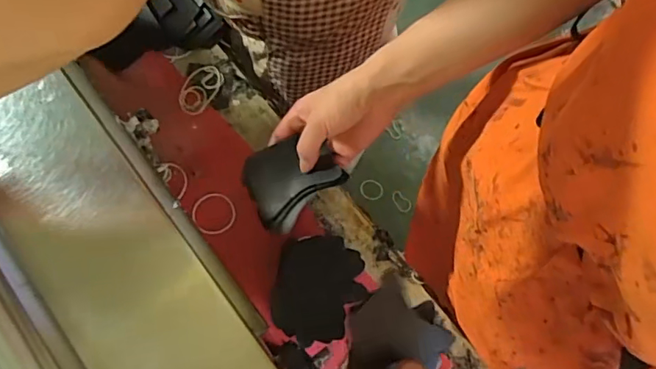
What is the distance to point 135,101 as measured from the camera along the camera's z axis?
22.64 inches

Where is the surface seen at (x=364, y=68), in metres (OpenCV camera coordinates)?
(0.032, -0.100, 0.440)

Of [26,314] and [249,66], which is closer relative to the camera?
[26,314]

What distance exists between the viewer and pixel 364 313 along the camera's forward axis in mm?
433

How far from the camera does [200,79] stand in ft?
1.969

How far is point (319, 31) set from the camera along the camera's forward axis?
1.762 ft

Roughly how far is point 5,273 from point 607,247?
1.216ft

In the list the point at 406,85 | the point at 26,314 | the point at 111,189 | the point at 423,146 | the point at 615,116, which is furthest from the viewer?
the point at 423,146

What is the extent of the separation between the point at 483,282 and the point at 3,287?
364mm

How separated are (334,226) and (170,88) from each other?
25.1cm

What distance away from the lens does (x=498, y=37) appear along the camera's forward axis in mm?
409

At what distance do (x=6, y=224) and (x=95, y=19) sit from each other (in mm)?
204

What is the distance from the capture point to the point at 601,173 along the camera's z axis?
0.823 ft

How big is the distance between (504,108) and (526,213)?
10.6cm

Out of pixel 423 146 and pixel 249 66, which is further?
pixel 423 146

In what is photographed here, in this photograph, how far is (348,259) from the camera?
21.18 inches

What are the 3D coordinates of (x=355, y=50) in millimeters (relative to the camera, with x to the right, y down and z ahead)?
(32, -154, 583)

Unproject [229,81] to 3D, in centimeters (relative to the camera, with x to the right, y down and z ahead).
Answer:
(-11.6, -12.1, 60.0)

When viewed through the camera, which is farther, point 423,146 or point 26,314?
point 423,146

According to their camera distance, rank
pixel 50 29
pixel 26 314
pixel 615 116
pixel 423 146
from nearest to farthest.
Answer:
pixel 50 29 → pixel 615 116 → pixel 26 314 → pixel 423 146

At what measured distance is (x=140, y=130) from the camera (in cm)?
45.3

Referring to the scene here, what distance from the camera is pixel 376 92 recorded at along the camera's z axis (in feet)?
1.443

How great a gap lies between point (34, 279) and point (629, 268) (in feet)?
1.193
